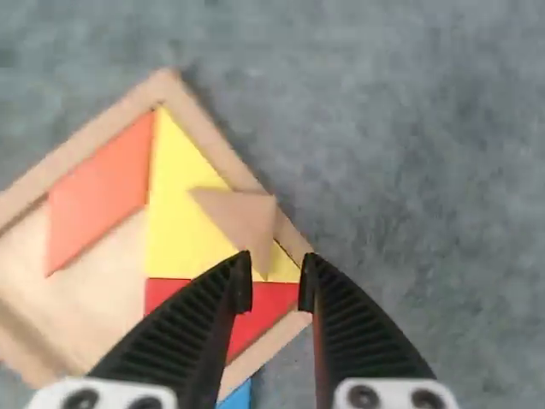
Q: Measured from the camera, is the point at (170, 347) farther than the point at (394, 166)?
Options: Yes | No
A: No
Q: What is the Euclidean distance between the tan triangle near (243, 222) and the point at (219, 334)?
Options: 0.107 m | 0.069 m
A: 0.069 m
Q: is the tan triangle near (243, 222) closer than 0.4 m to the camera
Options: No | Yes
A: Yes
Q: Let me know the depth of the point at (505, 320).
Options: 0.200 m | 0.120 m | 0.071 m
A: 0.200 m
